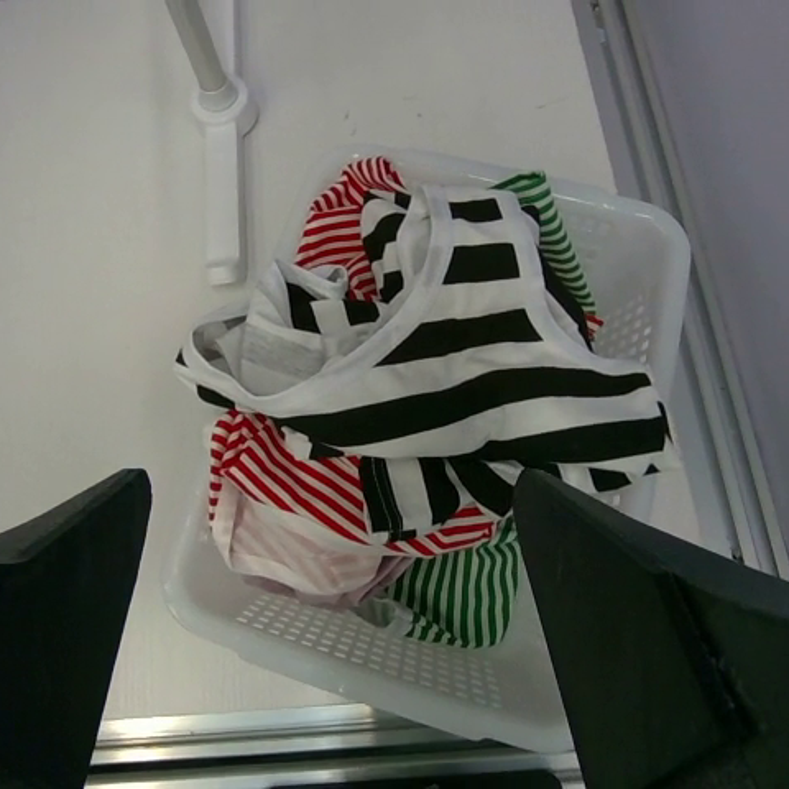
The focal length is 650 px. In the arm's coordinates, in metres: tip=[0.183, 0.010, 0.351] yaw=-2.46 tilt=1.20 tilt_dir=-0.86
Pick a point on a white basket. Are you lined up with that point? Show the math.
White basket: pixel (497, 694)
Where the gripper would land if lowered vertically: (370, 566)
Gap right in the picture ≈ 0.071 m
Gap up in the picture ≈ -0.073 m
Picture right, in the arm's axes = (cos(yaw), sin(yaw)) = (cos(-2.46), sin(-2.46)) = (-0.777, -0.630)
Picture up, in the arm's axes = (-sin(yaw), cos(yaw)) = (0.630, -0.777)
Move = gap right × picture right + gap up × picture up = 0.071 × (-0.777, -0.630) + (-0.073) × (0.630, -0.777) = (-0.101, 0.012) m
Target = tip + move = (0.183, 0.010) + (-0.101, 0.012) = (0.082, 0.022) m
Distance to move = √((-0.101)² + 0.012²) = 0.102 m
Lined up (within 0.02 m)? 0.102 ≥ 0.02, so no
